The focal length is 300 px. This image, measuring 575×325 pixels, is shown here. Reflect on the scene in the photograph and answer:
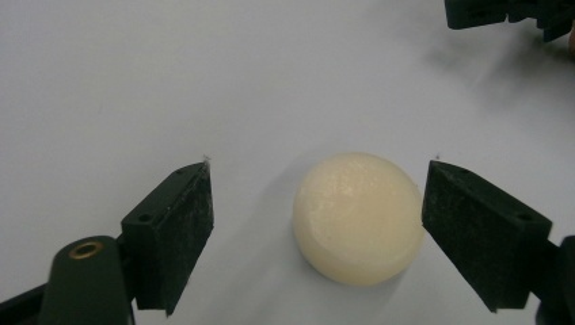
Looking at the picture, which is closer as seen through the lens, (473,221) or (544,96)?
(473,221)

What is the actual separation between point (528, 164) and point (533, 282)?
170 millimetres

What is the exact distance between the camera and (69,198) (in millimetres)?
175

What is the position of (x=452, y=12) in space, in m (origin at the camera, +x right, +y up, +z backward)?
(0.125, 0.115, -0.223)

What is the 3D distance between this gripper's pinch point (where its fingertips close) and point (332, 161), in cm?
4.4

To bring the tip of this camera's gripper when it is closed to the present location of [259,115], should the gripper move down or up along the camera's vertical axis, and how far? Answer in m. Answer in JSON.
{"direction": "up", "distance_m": 0.041}

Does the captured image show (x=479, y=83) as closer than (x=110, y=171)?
No

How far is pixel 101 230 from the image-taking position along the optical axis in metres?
0.165

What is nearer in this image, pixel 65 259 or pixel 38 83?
pixel 65 259

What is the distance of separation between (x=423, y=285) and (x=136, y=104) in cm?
21.9

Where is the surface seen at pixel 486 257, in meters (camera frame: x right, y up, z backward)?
(0.050, -0.024, -0.073)

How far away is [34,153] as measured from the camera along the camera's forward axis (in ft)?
0.623

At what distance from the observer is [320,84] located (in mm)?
228

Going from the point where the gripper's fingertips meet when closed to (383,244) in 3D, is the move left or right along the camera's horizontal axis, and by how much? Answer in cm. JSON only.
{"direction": "right", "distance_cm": 3.4}

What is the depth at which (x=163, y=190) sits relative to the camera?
0.267ft

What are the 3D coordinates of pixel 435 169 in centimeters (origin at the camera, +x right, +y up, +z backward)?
(4.7, -0.2, -9.3)

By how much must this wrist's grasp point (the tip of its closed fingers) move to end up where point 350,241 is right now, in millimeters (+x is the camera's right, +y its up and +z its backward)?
(19, -29, -21)

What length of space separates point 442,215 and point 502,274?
2.3 centimetres

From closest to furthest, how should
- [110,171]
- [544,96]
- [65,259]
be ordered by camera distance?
[65,259] < [110,171] < [544,96]

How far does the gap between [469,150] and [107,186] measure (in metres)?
0.237

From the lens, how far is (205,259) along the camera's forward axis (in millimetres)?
159

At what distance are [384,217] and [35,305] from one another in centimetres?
12.6

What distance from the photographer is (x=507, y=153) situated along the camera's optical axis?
200mm

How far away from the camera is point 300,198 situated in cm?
14.7

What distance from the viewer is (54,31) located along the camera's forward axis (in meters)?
0.252

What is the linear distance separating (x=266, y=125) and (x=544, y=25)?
0.208 m

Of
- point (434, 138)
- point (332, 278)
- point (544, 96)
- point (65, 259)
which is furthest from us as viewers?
point (544, 96)
